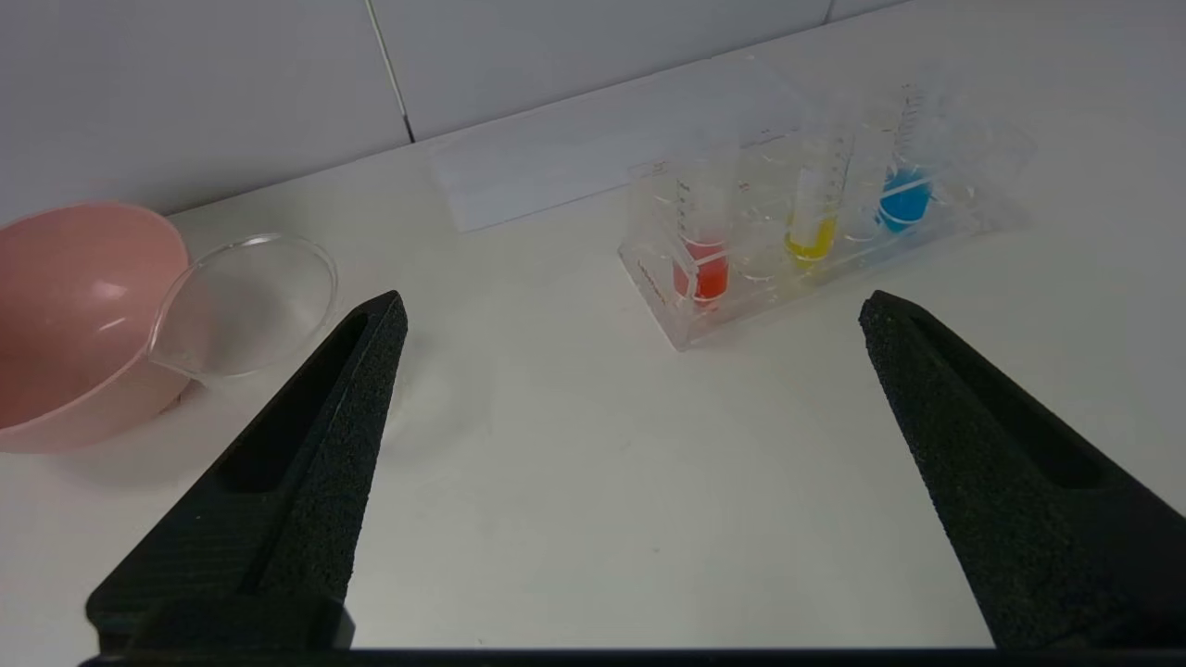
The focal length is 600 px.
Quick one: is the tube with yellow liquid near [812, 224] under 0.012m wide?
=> nope
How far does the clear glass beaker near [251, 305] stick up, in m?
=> 0.103m
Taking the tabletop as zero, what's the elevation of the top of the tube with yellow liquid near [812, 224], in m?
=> 0.106m
